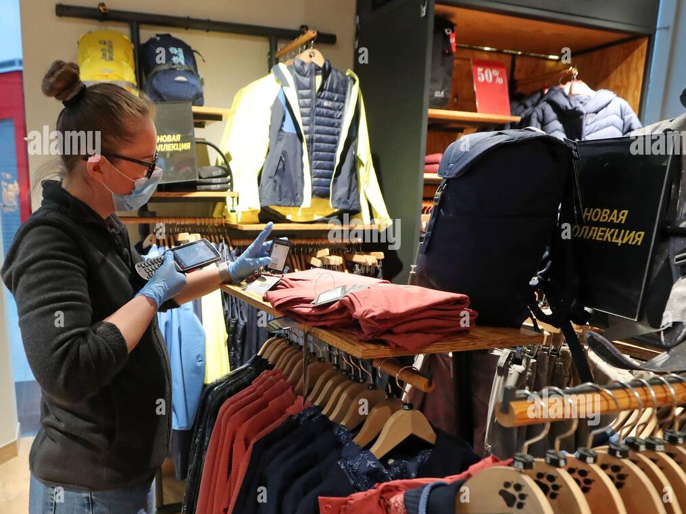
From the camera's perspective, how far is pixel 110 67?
274 centimetres

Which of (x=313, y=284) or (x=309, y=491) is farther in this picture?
(x=313, y=284)

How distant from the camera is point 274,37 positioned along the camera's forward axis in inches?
127

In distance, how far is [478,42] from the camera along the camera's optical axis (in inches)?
129

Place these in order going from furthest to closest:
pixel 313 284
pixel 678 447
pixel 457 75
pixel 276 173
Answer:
1. pixel 457 75
2. pixel 276 173
3. pixel 313 284
4. pixel 678 447

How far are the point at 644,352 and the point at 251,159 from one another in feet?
6.89

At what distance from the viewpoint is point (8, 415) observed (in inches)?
115

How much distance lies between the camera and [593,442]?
3.72ft

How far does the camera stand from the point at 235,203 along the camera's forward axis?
2.82 m

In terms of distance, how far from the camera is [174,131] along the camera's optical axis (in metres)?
2.65

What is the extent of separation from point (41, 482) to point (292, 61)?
2349mm

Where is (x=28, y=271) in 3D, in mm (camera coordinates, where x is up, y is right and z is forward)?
(-29, -628, 1067)

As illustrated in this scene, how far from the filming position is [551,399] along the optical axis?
790 millimetres

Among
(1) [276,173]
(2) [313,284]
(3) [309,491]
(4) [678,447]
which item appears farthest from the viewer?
(1) [276,173]

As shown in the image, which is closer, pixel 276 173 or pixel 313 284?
pixel 313 284

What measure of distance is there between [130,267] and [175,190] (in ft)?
4.47

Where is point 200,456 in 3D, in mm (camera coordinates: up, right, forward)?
(-609, -433, 1598)

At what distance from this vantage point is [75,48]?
289 centimetres

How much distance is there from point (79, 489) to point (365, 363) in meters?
0.80

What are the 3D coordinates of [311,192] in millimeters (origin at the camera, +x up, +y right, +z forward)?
(357, -174, 2913)

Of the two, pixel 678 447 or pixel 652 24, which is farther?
pixel 652 24

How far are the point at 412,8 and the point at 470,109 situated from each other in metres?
0.92

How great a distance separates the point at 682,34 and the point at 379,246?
358 centimetres
